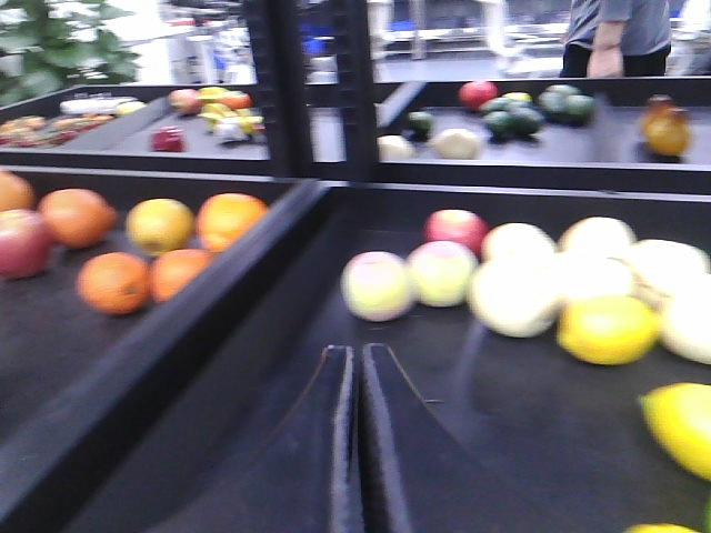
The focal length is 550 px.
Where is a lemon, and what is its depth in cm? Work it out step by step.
Position in the image: (606, 330)
Edge pixels: (608, 295), (608, 364)
Apparent size = 364 - 295 = 69 px
True size: about 6.4 cm
Depth = focal length * true size / apparent size = 550 * 6.4 / 69 = 51.0 cm
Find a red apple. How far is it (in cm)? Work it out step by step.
Position in the image: (26, 238)
Edge pixels: (26, 210), (26, 277)
Apparent size = 277 - 210 = 67 px
True size: about 9.3 cm
Depth = focal length * true size / apparent size = 550 * 9.3 / 67 = 76.3 cm
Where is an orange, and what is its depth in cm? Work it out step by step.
Position in the image: (112, 280)
Edge pixels: (112, 252), (112, 313)
Apparent size = 313 - 252 = 61 px
True size: about 7.3 cm
Depth = focal length * true size / apparent size = 550 * 7.3 / 61 = 65.8 cm
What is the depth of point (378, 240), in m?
0.820
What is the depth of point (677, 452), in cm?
40.8
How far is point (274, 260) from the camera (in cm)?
66.3
